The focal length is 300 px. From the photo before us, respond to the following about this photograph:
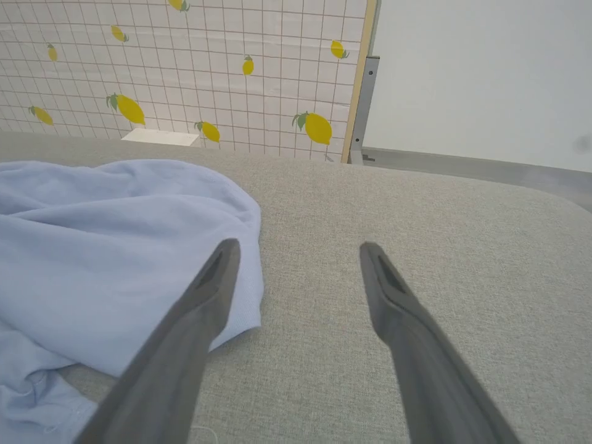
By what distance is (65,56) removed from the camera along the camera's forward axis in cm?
84.3

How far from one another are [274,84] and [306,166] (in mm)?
511

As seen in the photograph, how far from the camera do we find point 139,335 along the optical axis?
201 mm

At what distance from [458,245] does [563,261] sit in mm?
108

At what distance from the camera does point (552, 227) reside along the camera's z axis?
0.353 metres

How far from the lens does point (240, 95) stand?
866mm

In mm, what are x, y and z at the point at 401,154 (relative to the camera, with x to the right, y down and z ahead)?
(388, -248, 1130)

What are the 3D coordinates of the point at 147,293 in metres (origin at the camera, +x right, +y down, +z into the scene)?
(-0.112, 0.055, 0.228)

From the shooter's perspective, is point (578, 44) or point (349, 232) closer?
point (349, 232)

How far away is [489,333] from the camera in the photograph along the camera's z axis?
0.232m

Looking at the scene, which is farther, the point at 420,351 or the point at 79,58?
the point at 79,58

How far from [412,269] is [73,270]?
0.285 meters

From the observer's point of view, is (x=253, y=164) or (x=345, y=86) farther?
(x=345, y=86)

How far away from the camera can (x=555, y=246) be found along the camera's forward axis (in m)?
0.325

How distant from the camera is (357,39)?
0.744 meters

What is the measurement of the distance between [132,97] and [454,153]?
1082 millimetres

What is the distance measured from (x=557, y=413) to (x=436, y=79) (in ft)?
3.199

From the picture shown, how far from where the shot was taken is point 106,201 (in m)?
0.279

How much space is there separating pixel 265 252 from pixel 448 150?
3.361ft

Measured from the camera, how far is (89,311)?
0.695ft

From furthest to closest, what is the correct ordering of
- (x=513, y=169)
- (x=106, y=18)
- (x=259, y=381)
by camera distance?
(x=513, y=169) → (x=106, y=18) → (x=259, y=381)

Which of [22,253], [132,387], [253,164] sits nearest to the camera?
[132,387]

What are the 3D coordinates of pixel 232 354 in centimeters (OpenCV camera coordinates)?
(-4.3, 9.1, 20.7)
